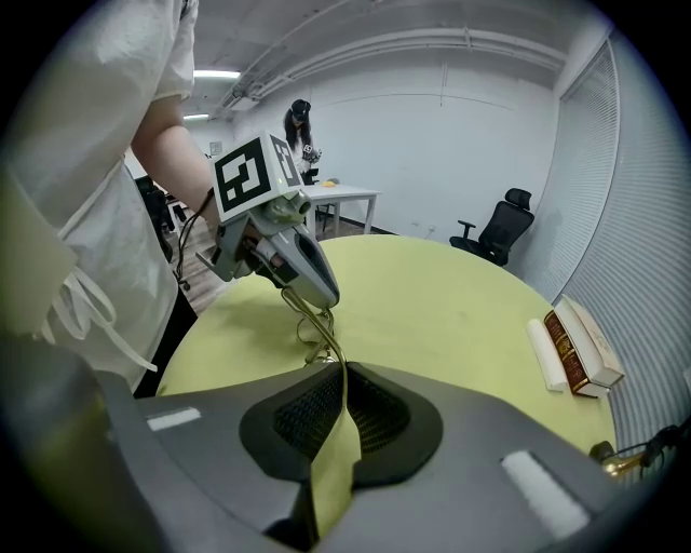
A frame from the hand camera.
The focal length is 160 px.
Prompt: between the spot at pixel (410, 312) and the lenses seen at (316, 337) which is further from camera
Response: the spot at pixel (410, 312)

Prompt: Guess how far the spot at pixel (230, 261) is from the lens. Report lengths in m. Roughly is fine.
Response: 0.15 m

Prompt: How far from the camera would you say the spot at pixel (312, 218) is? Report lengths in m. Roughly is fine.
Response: 1.14 m

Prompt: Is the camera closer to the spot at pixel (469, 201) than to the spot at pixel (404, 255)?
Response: no

